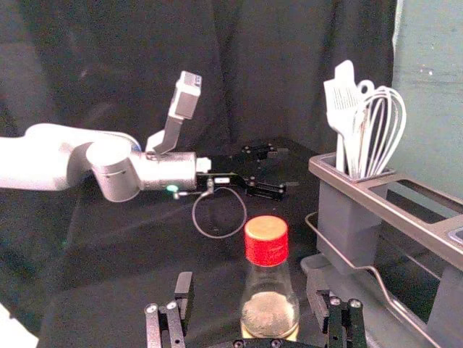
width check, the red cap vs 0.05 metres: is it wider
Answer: No
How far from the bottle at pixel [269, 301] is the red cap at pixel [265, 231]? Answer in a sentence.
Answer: The segment joining the red cap at pixel [265, 231] and the bottle at pixel [269, 301] has a length of 0.054 metres.
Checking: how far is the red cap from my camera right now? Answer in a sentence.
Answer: The depth of the red cap is 0.189 metres.
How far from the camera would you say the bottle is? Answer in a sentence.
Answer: The bottle is at a depth of 0.202 metres.
